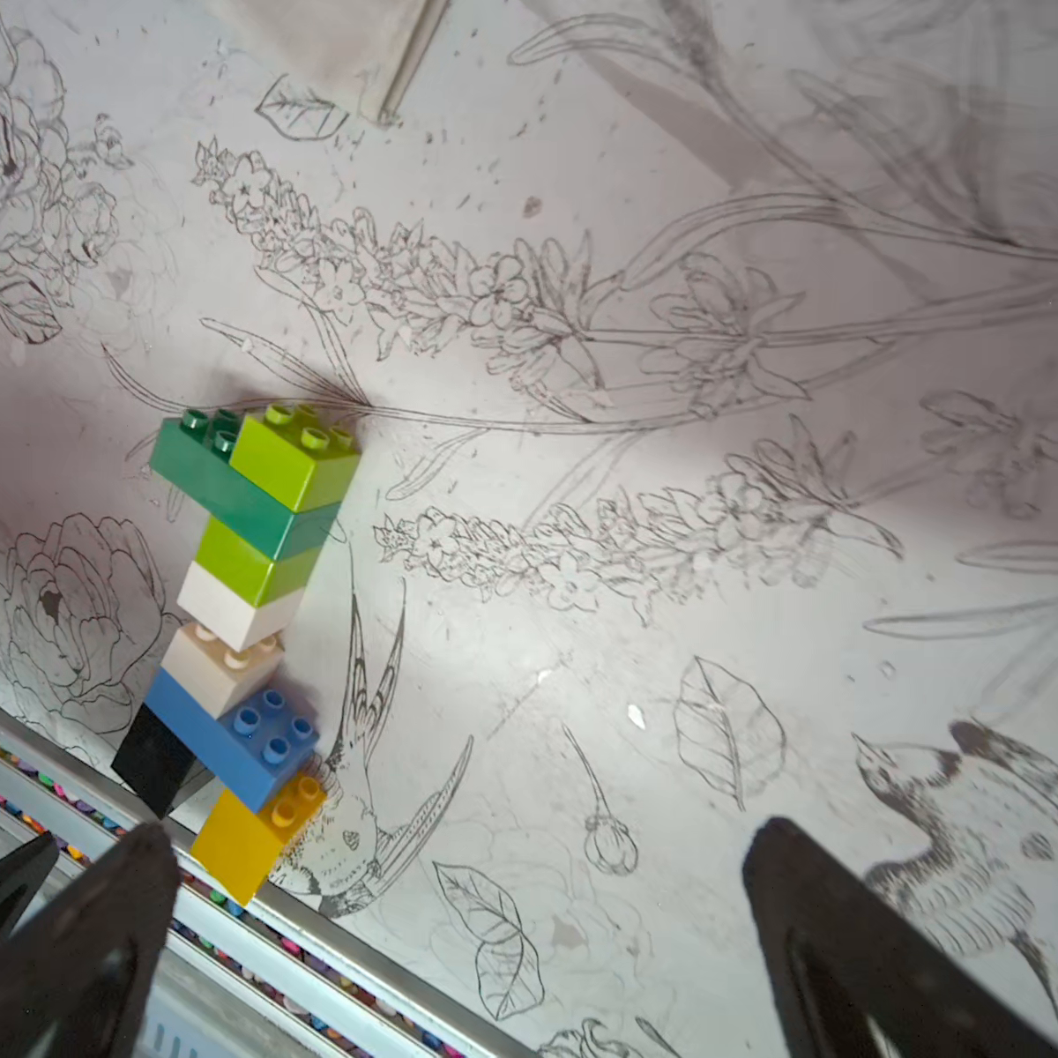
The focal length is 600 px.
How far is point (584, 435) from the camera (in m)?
0.20
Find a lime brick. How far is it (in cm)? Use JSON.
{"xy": [258, 578], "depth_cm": 21.5}
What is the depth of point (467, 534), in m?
0.22
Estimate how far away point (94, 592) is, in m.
0.29
